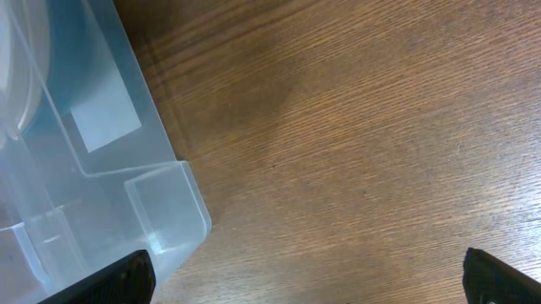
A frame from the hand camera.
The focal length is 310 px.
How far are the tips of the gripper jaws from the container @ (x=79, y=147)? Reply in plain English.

I estimate 12 inches.

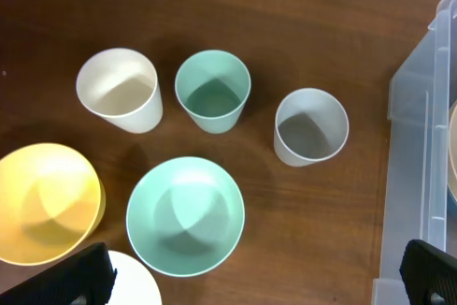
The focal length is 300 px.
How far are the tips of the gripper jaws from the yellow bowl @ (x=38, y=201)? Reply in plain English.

I estimate 14 inches.

